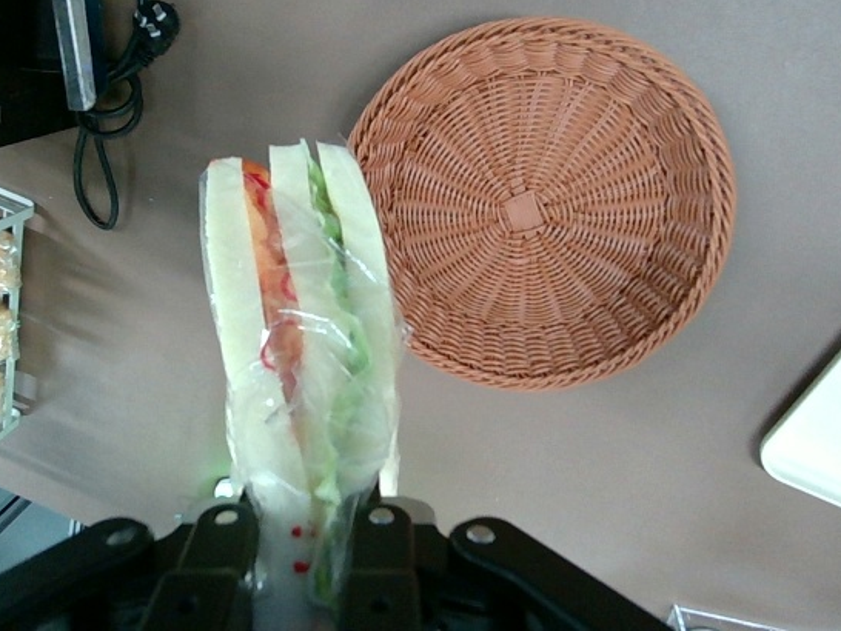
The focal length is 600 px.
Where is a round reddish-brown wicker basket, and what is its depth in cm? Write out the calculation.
Location: (547, 200)
Opposite edges: (499, 20), (608, 376)
Span in the image = √((608 − 499)² + (376 − 20)²) = 372 px
Actual span ≈ 28.8 cm
Distance = focal length × actual span ÷ span in the image = 600 × 28.8 ÷ 372 = 46.5 cm
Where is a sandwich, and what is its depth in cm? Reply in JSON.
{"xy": [298, 323], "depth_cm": 13.4}
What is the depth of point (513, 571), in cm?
9.7
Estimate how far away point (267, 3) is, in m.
0.486
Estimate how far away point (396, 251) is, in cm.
52.5
